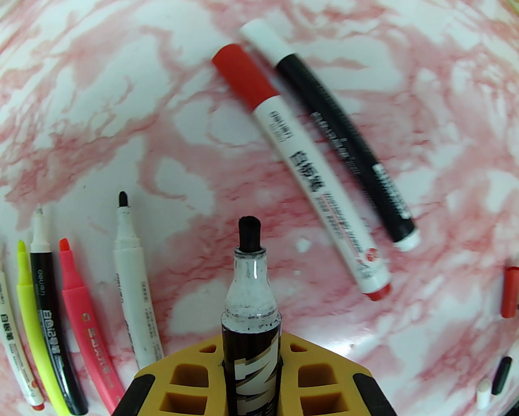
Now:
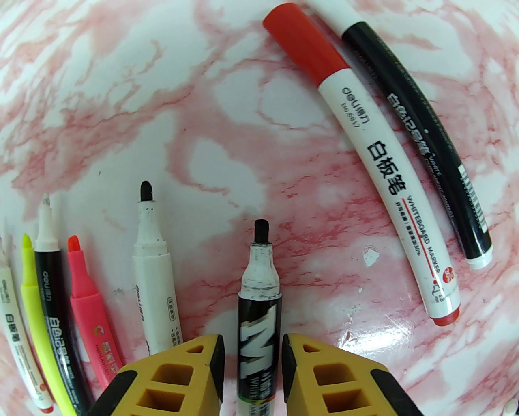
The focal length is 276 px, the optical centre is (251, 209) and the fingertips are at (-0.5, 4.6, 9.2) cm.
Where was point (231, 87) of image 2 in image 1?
[187, 115]
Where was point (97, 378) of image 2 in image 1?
[85, 366]
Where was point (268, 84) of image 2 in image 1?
[215, 111]
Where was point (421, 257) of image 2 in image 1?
[343, 240]
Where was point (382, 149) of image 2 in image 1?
[302, 157]
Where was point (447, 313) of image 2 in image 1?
[376, 288]
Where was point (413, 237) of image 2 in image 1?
[334, 225]
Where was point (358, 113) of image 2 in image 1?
[283, 130]
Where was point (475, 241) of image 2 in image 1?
[396, 226]
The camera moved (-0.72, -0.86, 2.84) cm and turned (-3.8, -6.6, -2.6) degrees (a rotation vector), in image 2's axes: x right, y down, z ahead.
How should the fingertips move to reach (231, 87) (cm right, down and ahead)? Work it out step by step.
Match in image 1: (187, 115)
Lens distortion: small
With the camera's turn undone = (187, 115) rotated by (3.8, 6.6, 2.6) degrees = (223, 94)
Shift in x = 223 - 231 = -8 px, too small to triangulate
Estimated depth: about 10.1 cm
Right of the camera: about -0.8 cm
Down from the camera: about -4.8 cm
Offset = (right, down, depth) - fingertips = (-0.8, -4.8, 10.1) - (-0.5, 4.6, 9.2) = (-0.3, -9.4, 0.9) cm
Between the fingers? no
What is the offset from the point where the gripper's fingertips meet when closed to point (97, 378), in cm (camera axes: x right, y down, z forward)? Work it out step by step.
Match in image 1: (85, 366)
Lens distortion: too large to triangulate
Estimated depth: about 9.2 cm
Right of the camera: about -7.2 cm
Down from the camera: about 7.9 cm
Offset = (right, down, depth) - fingertips = (-7.2, 7.9, 9.2) - (-0.5, 4.6, 9.2) = (-6.7, 3.3, 0.0) cm
Between the fingers? no
